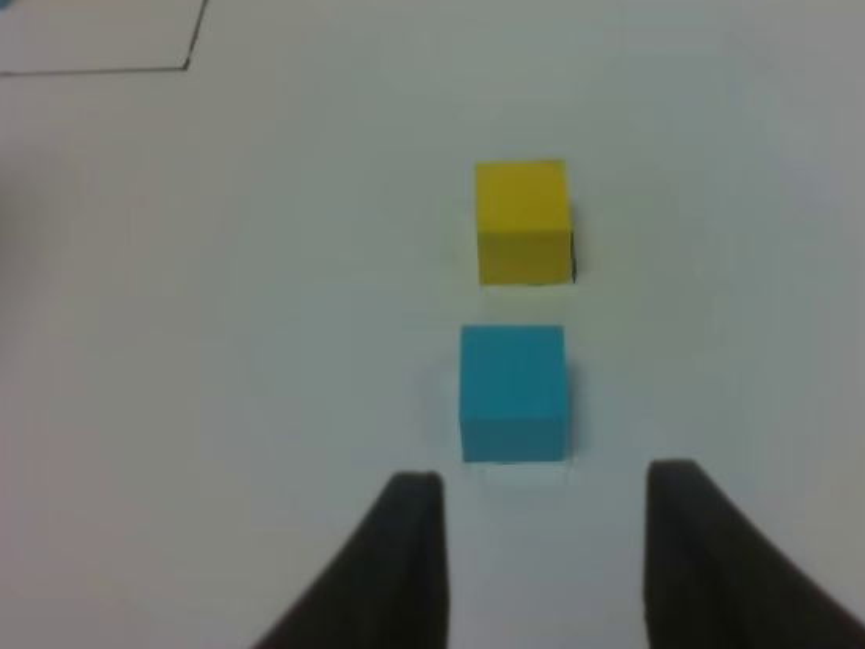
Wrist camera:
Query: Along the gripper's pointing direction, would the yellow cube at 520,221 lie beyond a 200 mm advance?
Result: Yes.
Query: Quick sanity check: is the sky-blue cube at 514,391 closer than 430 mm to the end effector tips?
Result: Yes.
